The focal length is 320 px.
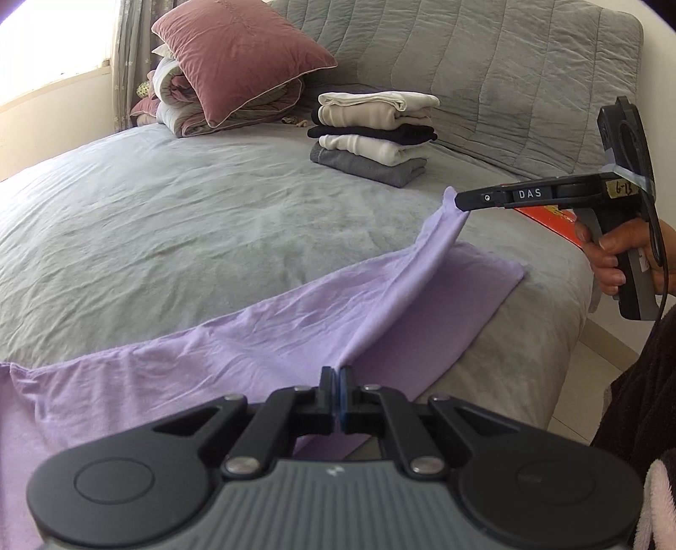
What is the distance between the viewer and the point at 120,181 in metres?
0.507

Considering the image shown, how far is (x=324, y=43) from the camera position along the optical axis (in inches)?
35.84

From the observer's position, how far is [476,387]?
0.658 feet

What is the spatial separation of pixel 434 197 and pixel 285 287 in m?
0.335

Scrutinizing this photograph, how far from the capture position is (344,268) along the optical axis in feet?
0.924

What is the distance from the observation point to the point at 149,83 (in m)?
1.431

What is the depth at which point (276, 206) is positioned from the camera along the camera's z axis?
1.339ft

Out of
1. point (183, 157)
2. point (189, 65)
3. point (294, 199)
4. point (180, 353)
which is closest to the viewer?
point (180, 353)

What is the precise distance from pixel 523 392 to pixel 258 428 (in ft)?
0.669

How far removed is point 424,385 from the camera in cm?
19.9

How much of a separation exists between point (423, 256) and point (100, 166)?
2.839ft

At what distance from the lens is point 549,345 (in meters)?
0.237

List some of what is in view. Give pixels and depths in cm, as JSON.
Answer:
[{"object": "grey bed", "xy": [169, 212], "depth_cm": 38.8}, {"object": "lilac garment", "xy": [262, 334], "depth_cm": 22.3}, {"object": "pink pillow", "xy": [241, 55], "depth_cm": 65.8}, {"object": "quilted headboard", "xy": [486, 76], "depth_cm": 59.6}]

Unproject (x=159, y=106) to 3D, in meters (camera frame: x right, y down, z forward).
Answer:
(-0.760, -0.826, 1.025)

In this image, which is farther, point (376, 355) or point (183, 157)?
point (183, 157)

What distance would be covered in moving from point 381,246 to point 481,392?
0.193 meters

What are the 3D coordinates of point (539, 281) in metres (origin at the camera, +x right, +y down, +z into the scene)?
(0.239, -0.019, 0.314)

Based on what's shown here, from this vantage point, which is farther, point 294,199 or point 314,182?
point 314,182
